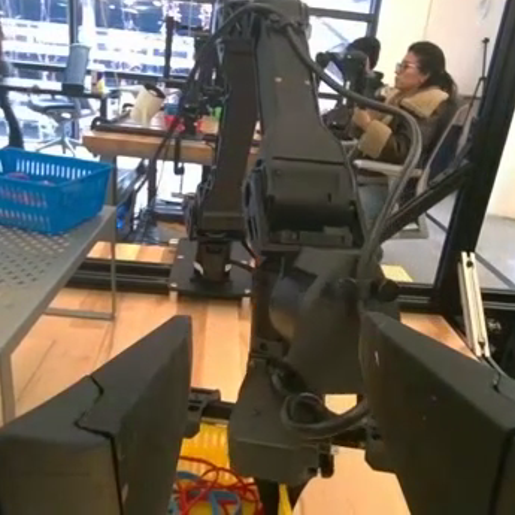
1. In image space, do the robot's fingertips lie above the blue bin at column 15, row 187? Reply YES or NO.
NO.
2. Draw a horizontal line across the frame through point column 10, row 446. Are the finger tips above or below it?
In the frame, the finger tips are above point column 10, row 446.
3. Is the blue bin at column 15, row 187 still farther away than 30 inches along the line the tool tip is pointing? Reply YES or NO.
NO
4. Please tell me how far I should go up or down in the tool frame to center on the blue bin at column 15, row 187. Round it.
Go 5 centimetres down.
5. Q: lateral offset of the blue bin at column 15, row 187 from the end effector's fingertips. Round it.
That's 23 centimetres to the left.
